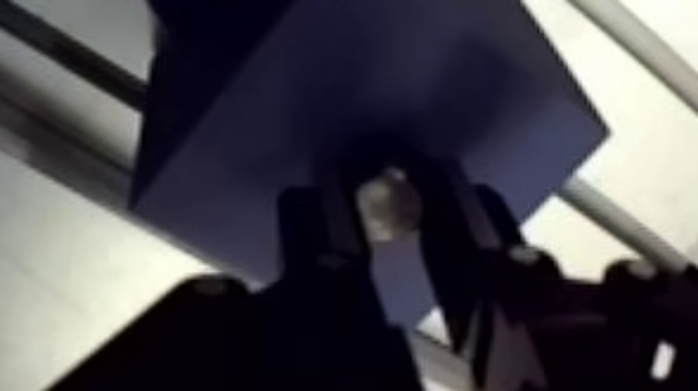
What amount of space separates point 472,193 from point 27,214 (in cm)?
15.0

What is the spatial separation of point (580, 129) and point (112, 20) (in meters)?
0.129

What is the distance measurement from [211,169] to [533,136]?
6.6 cm

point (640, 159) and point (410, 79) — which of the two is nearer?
point (410, 79)

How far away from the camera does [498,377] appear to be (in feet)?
0.458

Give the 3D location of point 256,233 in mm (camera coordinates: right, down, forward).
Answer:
(-20, 8, 193)

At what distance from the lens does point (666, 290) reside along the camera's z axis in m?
0.135

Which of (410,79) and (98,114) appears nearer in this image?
(410,79)

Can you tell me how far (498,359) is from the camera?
0.139 metres

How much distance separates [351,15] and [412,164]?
33mm

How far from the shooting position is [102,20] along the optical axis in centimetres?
23.8

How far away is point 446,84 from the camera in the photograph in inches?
6.94

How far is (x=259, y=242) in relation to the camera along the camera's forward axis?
0.637 ft

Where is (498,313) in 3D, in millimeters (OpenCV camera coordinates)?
(23, 18, 135)

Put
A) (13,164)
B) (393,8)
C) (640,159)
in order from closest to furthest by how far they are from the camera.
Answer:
1. (393,8)
2. (13,164)
3. (640,159)

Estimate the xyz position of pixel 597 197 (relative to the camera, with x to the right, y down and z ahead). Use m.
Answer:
(0.084, 0.002, 0.299)

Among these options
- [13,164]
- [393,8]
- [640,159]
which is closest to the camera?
[393,8]

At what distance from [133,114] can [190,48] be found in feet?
0.172

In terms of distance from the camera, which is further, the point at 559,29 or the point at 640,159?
the point at 640,159

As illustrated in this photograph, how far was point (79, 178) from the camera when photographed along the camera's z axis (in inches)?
10.11

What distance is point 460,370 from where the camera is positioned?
321mm

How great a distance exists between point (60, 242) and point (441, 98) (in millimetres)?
142

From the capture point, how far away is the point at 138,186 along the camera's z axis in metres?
0.191
